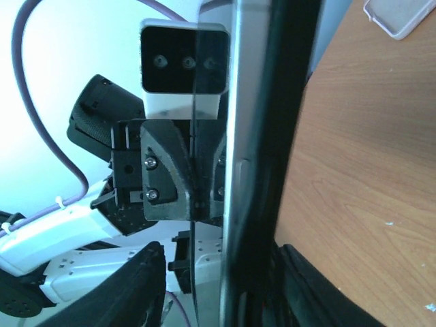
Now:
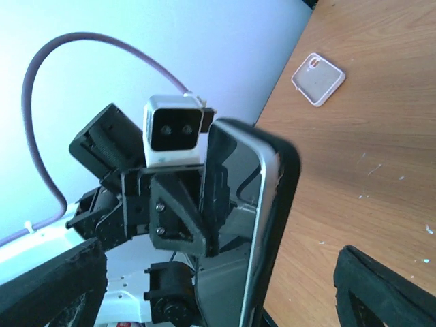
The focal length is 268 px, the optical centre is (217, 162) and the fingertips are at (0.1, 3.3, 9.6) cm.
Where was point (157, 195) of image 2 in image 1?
[145, 145]
